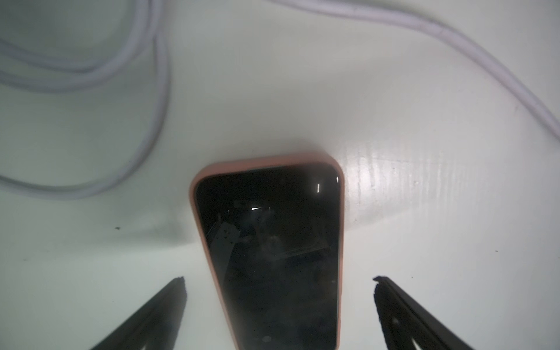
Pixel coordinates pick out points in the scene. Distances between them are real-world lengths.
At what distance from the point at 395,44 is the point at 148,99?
0.108 metres

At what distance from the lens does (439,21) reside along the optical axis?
0.268 ft

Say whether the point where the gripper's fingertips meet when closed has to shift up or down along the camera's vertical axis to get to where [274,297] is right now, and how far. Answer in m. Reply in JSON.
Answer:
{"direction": "down", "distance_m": 0.020}

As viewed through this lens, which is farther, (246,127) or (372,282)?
(372,282)

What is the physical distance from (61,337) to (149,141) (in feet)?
0.510

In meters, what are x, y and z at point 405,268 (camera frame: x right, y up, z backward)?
(0.085, -0.060, -0.132)

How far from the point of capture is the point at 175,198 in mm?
103

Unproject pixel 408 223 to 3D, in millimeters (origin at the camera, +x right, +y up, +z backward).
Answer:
(78, -28, -118)

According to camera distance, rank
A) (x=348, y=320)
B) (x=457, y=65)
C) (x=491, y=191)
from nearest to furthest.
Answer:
(x=457, y=65)
(x=491, y=191)
(x=348, y=320)

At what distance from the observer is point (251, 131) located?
0.305 feet

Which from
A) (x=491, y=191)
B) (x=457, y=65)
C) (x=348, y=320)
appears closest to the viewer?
(x=457, y=65)

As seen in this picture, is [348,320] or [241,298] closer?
[241,298]

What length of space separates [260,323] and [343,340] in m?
0.076

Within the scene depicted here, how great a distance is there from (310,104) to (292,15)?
3.3 cm

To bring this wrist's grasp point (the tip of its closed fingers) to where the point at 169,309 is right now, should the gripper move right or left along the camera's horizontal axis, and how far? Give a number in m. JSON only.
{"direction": "left", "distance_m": 0.046}

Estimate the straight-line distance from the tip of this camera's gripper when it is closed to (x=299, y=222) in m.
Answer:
0.029

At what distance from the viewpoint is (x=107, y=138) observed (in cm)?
9.0

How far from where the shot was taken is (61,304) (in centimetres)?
12.4

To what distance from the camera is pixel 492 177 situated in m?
0.111

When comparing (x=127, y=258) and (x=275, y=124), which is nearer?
(x=275, y=124)

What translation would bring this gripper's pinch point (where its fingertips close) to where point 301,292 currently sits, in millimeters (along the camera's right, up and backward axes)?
(14, -18, -25)

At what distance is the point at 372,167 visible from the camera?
0.340ft

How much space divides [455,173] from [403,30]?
0.252 ft

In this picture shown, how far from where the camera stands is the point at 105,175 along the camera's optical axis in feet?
0.314

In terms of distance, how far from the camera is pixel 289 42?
8.1 centimetres

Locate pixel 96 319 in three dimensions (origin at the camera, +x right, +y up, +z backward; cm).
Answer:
(-12.2, -9.0, -13.0)
